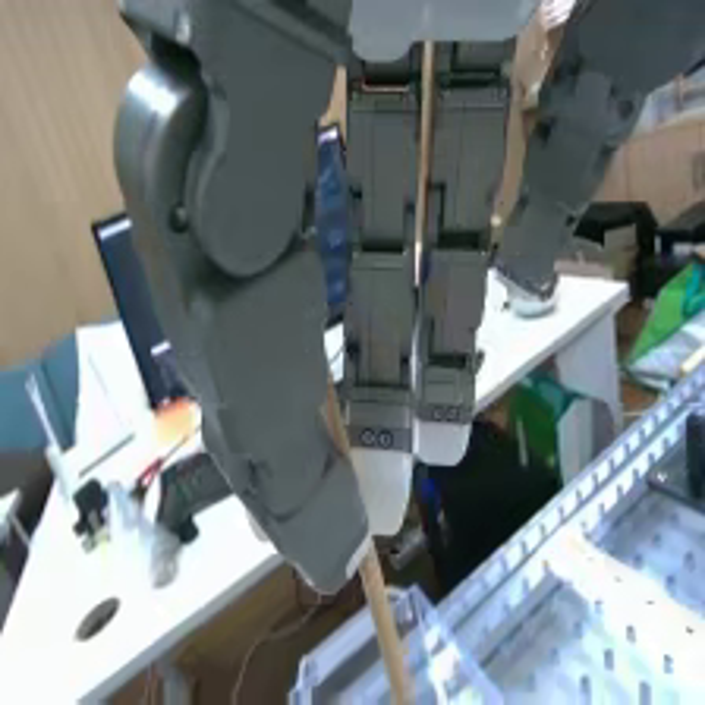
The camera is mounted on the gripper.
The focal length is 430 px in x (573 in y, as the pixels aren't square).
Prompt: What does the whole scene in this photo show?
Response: A robotic hand with jointed fingers reaches down from the top of the view, with a thin wooden stick by its fingers. Behind it are cluttered white desks with monitors in what looks like an office or lab. At the lower right are clear plastic bins and a pale perforated tray.

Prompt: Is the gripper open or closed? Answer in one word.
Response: Closed

Prompt: how far apart point (508, 325) and the container located at (335, 653)
[centimetres]
Response: 72.0 cm

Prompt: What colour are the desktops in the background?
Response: White

